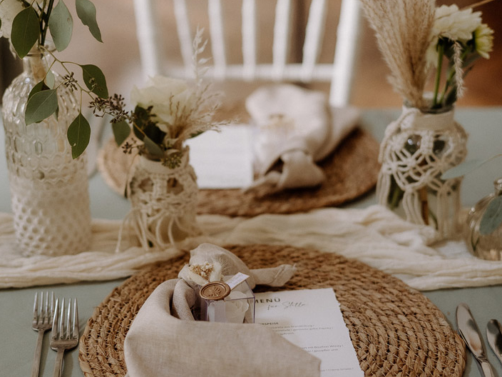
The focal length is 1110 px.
The object referred to as the clear glass vase at x=45, y=171 is roughly 220 millimeters long.
The estimated width of the clear glass vase at x=45, y=171 is 85 millimeters.
